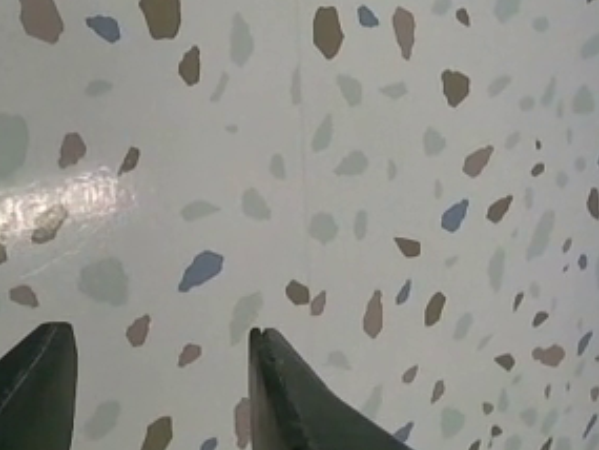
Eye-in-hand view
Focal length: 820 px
Query: Depth estimate for the spot at pixel (x=303, y=148), please. Report lengths in meters. Leave out the unit.
Result: 0.300
Query: Any idea how far the spot at pixel (x=404, y=226) is from the spot at pixel (x=303, y=148) in meters? Leave out the unit.
Result: 0.069
Query: Quick one: depth of the spot at pixel (x=415, y=247) in meters? Leave out the unit.
Result: 0.354
Query: Checking: how far is the spot at pixel (x=91, y=322) from my camera right now in meters? Leave out the unit.
Result: 0.256
